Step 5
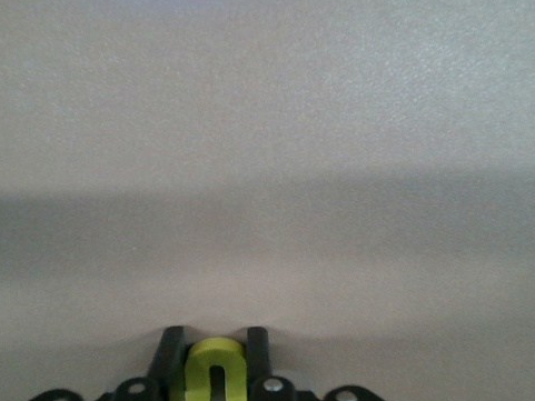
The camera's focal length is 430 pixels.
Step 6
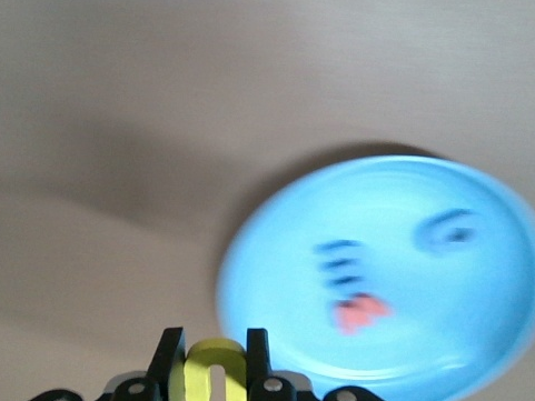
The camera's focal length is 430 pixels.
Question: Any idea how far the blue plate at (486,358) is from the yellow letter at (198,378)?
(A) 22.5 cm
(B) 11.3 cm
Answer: (A) 22.5 cm

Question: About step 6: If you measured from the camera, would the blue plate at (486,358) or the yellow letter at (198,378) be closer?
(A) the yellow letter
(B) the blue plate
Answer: (A) the yellow letter

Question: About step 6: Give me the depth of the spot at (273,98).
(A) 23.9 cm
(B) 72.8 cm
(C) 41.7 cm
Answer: (A) 23.9 cm

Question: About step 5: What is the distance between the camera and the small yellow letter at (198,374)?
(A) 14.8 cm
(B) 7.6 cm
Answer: (A) 14.8 cm

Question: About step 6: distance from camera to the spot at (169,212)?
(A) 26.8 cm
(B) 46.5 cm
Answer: (A) 26.8 cm

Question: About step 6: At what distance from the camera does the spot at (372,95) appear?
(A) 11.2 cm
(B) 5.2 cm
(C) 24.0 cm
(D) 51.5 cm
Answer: (C) 24.0 cm

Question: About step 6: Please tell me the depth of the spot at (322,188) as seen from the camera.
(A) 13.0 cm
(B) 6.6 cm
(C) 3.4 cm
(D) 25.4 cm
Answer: (D) 25.4 cm

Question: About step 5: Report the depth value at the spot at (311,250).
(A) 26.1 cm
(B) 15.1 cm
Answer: (B) 15.1 cm

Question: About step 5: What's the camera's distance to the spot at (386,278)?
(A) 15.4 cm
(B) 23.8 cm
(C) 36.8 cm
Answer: (A) 15.4 cm

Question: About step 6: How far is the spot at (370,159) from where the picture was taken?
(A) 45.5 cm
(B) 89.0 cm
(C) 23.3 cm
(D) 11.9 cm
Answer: (C) 23.3 cm

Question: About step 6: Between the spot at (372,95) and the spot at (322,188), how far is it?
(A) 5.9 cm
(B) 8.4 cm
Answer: (A) 5.9 cm

